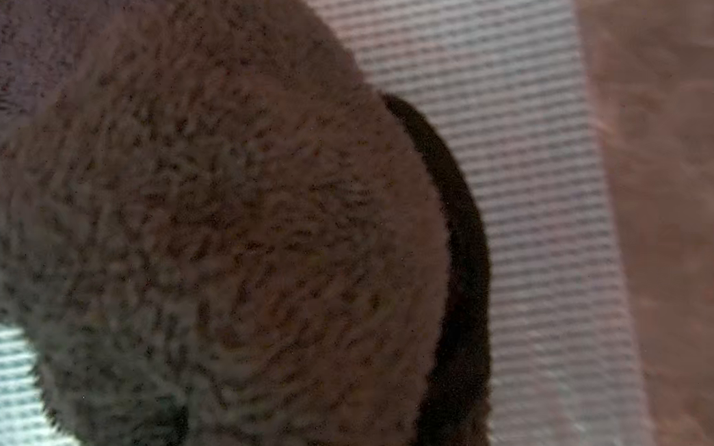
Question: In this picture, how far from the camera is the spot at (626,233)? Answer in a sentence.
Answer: That's 11.3 cm.

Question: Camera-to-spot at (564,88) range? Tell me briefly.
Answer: Roughly 11.4 cm from the viewpoint.

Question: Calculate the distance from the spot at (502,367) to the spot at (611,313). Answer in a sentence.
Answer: I'd say 2.6 cm.

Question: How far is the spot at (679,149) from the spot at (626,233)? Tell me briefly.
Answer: Roughly 2.1 cm.

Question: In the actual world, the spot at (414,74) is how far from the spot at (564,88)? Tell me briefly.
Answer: Estimated: 3.3 cm.

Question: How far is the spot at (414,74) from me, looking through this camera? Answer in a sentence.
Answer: That's 11.0 cm.

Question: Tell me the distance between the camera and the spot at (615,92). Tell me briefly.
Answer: Around 11.5 cm.

